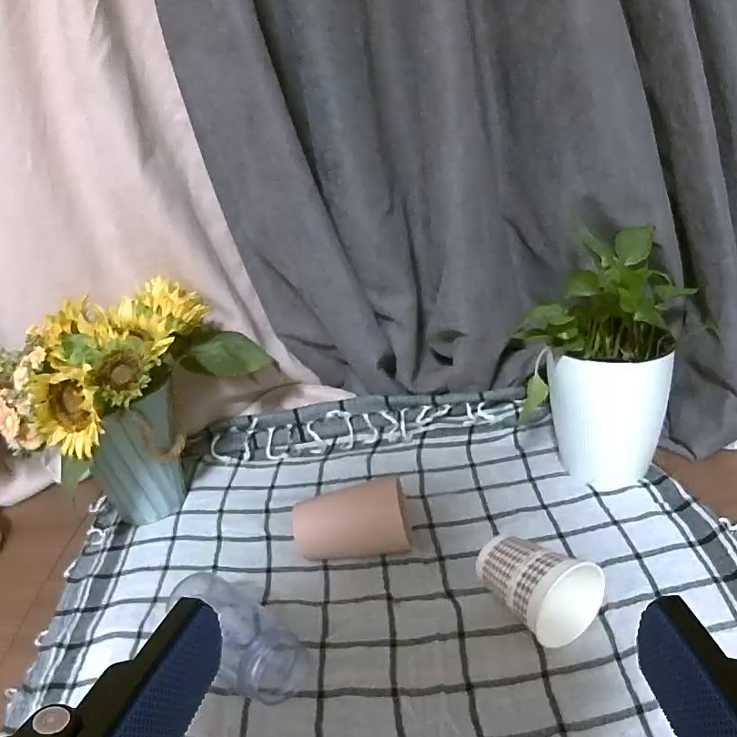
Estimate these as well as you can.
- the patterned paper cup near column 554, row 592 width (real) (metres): 0.06
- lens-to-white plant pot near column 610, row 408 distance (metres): 0.55
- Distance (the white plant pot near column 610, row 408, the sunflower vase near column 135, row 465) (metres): 0.53
